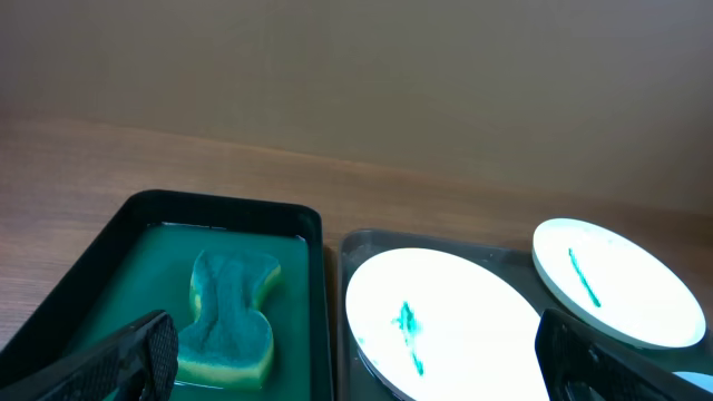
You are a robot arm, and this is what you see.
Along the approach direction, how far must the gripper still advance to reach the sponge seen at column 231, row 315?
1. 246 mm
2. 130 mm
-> 2
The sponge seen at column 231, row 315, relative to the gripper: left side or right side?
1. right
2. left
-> 2
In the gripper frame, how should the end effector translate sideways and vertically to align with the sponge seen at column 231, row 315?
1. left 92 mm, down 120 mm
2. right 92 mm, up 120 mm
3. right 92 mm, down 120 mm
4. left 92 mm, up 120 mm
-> 1
